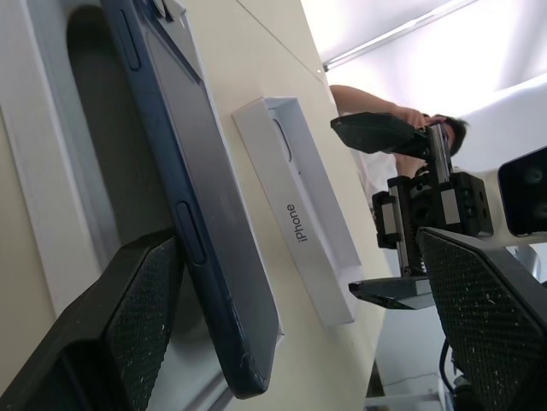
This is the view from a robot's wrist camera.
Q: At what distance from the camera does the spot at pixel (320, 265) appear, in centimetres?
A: 28.2 centimetres
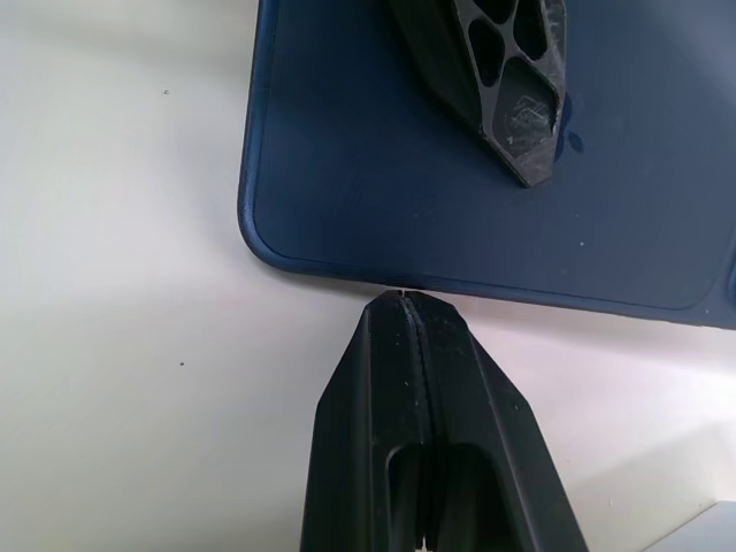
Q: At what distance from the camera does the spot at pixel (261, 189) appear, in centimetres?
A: 8.8 centimetres
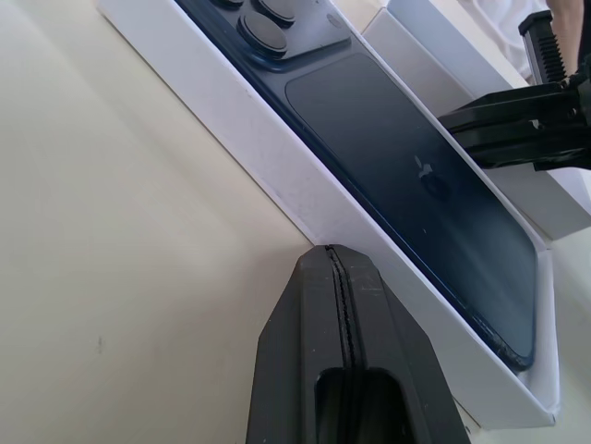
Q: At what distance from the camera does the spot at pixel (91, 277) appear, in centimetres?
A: 7.6 centimetres
